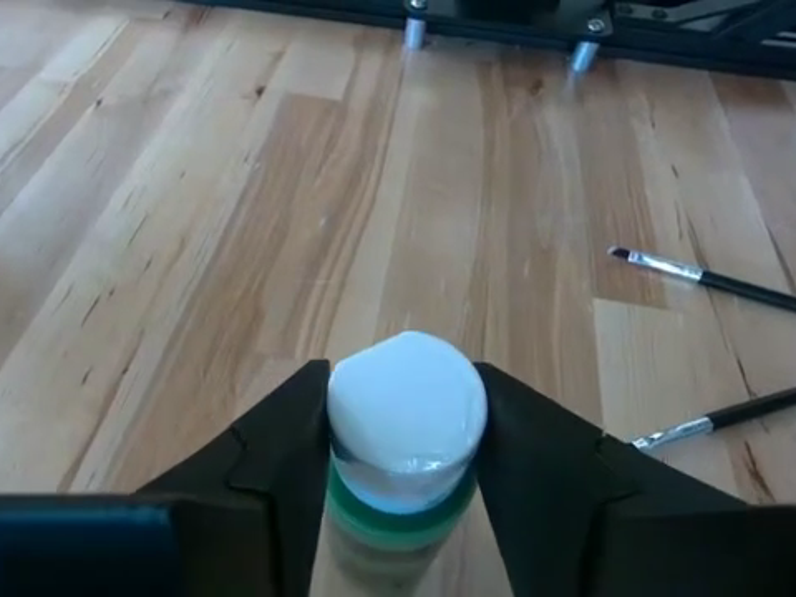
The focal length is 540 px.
Measured at the fingertips, my distance to the white cap near 405,400 is 2.1 centimetres.
